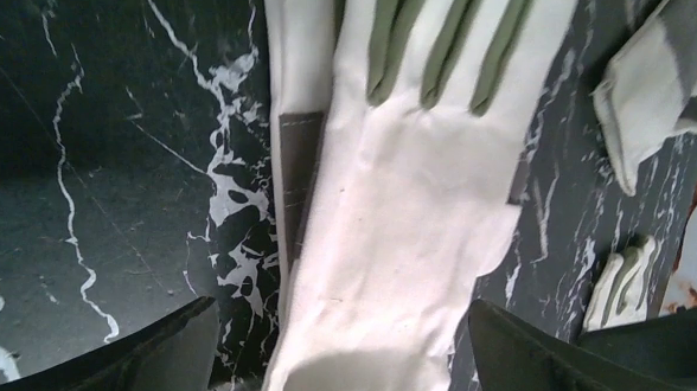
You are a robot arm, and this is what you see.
Is the fabric at (414, 216) sitting left or right of the fingertips?
1. left
2. right
Answer: 2
Give the along-axis distance from the fingertip plane to the glove at (647, 103).
1. 139 millimetres
2. 256 millimetres
3. 75 millimetres
Answer: 2
How far across, left or right, is the glove at (647, 103) from the jaws?
1. 248 millimetres left
2. 248 millimetres right
Answer: 2
After a 100 millimetres push forward along its pointing axis, is the end effector still shy of the fabric at (414, 216)?
1. Yes
2. No
Answer: 2
